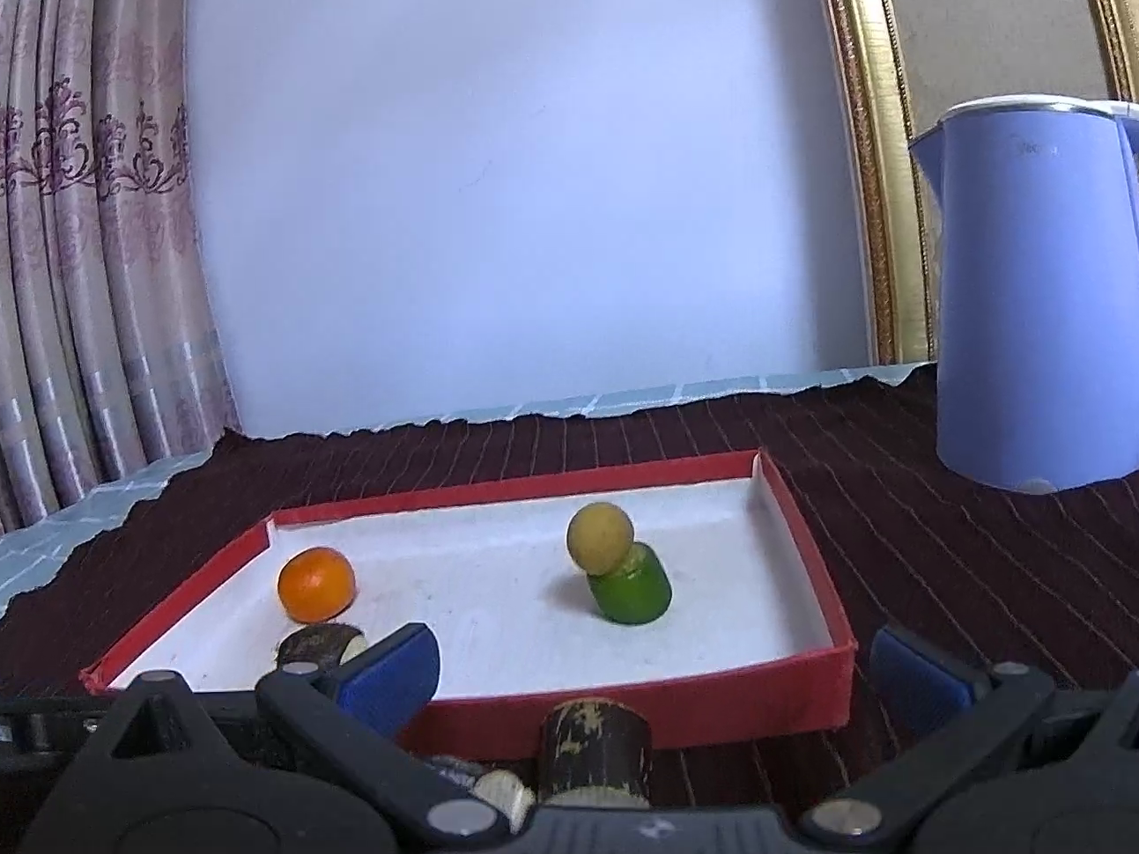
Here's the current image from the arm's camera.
**Question:** The yellow fruit at <601, 532> needs to end up where the blue kettle at <1052, 357> is; how far left/right, up/down and forward/back should it go by the camera's axes?
**Answer:** right 24.2cm, up 8.7cm, forward 5.5cm

**Question:** Suppose the fingers open to 1.6cm. Is the yellow fruit at <601, 532> too wide to slip between them? Write 1 for yes and 0 for no.
**Answer:** 1

**Question:** Someone wants to drag the dark ribbed cloth at <1096, 584> to the yellow fruit at <601, 532>. Do they drag it right or left in the picture?
**Answer:** left

**Question:** Please state whether the blue kettle is down or up from the dark ribbed cloth at <1096, 584> in the image frame.
**Answer:** up

